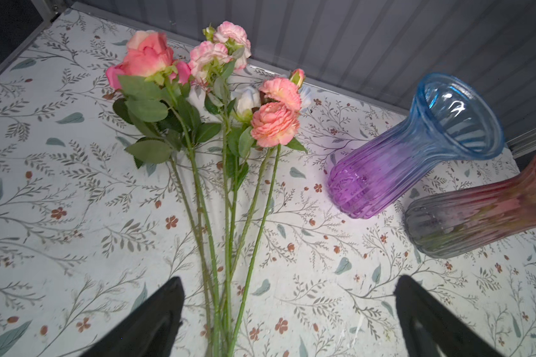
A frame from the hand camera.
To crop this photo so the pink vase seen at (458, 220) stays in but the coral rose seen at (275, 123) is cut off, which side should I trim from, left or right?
Left
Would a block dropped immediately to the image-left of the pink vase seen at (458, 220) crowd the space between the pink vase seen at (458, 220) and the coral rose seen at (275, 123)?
Yes
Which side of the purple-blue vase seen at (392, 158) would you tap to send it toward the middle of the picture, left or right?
Right
